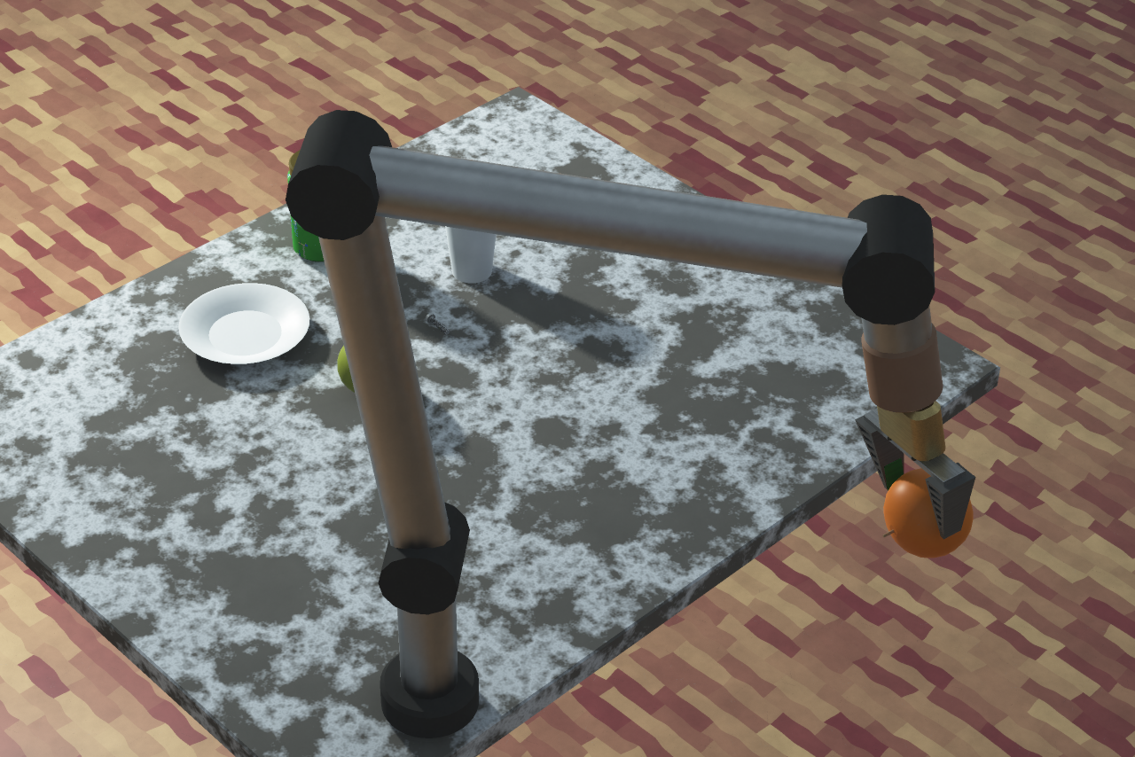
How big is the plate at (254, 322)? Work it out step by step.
Real size ≈ 14.1 cm
Opposite edges: (179, 328), (308, 318)
Size in pixels = √((308 − 179)² + (328 − 318)²) = 129 px
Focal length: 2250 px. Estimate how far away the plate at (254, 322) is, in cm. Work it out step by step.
Distance from the camera = focal length × real size ÷ size in pixels = 2250 × 14.1 ÷ 129 = 245.9 cm
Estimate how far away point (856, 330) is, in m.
2.511
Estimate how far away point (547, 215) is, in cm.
168.2
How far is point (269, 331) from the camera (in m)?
2.488
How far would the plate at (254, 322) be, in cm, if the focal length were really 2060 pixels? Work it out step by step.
Distance from the camera = focal length × real size ÷ size in pixels = 2060 × 14.1 ÷ 129 = 225.2 cm
